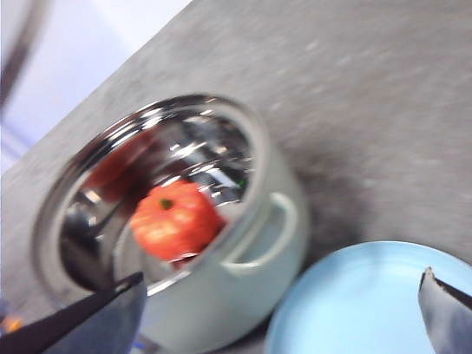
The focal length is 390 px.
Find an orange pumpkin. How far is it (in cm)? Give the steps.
Location: (174, 221)
Endpoints: (145, 250), (202, 194)
Apparent size = sqrt((202 - 145)^2 + (250 - 194)^2) = 80 px
Actual size: about 7.3 cm
Distance = focal length * actual size / apparent size = 390 * 7.3 / 80 = 35.6 cm
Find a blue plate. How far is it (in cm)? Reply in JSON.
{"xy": [348, 337], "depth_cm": 34.4}
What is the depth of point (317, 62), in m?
0.603
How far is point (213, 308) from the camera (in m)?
0.311
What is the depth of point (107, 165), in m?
0.414
